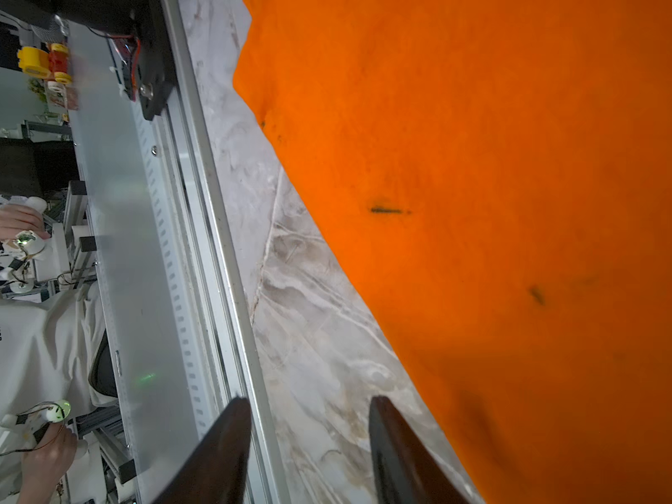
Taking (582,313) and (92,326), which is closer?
(582,313)

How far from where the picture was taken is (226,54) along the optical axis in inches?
7.36

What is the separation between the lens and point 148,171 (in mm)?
300

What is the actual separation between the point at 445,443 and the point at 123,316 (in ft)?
1.776

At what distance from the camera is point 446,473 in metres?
0.120

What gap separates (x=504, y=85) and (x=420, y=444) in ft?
0.297

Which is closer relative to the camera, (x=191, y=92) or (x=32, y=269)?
(x=191, y=92)

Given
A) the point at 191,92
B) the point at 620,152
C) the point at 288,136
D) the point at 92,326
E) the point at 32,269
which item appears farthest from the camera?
the point at 92,326

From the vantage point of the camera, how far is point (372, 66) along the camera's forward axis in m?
0.103

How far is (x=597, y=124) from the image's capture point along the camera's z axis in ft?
0.232

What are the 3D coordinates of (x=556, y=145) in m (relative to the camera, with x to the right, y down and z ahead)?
(0.050, -0.023, 0.070)

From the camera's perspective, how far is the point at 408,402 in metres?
0.128

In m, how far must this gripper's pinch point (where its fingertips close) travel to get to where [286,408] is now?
0.105

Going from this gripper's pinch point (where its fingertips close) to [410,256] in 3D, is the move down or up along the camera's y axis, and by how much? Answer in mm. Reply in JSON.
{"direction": "up", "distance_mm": 49}

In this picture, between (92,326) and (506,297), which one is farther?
(92,326)

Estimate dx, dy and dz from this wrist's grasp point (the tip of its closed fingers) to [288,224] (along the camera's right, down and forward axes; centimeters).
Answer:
(-2.1, -6.5, 7.0)

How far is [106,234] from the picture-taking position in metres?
0.484

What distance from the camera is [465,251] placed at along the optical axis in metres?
0.083

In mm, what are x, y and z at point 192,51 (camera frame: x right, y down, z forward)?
(-115, -150, 215)

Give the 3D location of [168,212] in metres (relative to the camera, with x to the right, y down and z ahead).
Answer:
(-0.170, -0.037, 0.271)

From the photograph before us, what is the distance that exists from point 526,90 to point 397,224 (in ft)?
0.150

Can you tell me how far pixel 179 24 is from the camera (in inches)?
8.95

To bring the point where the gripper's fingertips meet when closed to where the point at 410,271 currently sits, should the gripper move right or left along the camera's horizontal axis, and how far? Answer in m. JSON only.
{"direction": "right", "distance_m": 0.032}

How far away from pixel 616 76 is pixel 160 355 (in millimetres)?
432

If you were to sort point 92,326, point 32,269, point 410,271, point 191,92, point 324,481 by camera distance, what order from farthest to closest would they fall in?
point 92,326 → point 32,269 → point 191,92 → point 324,481 → point 410,271

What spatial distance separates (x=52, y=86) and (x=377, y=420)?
84.8cm

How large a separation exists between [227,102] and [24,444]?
3.054 ft
